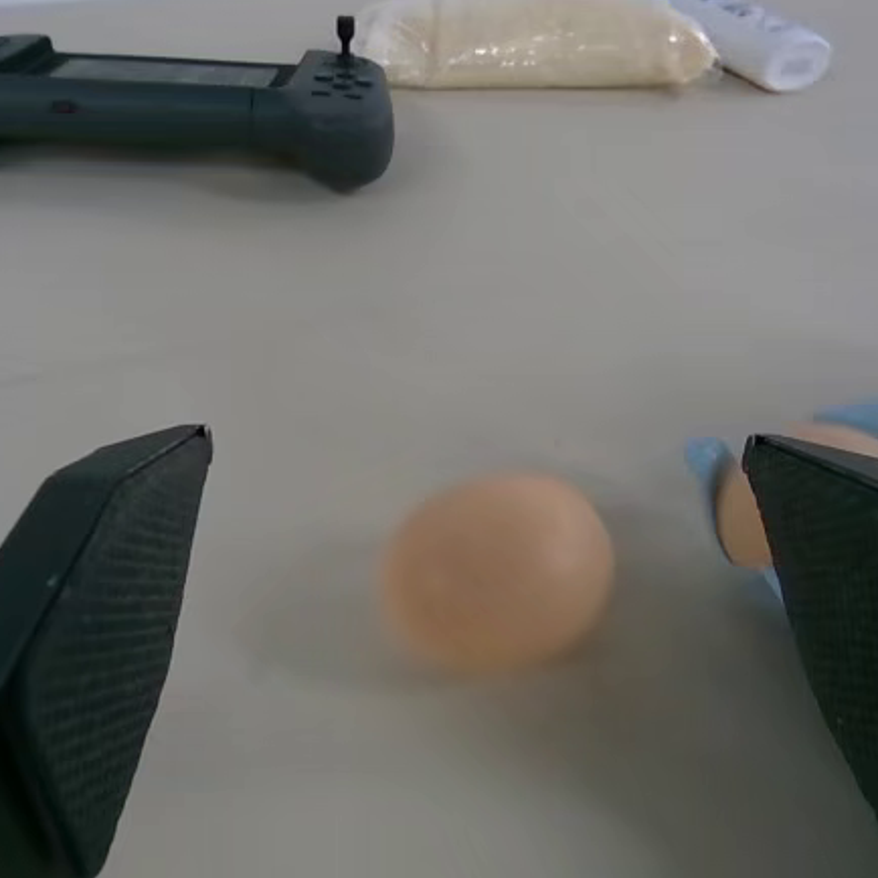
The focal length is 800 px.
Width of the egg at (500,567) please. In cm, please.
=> 4.9 centimeters
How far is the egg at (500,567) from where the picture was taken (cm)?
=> 15.6 centimeters
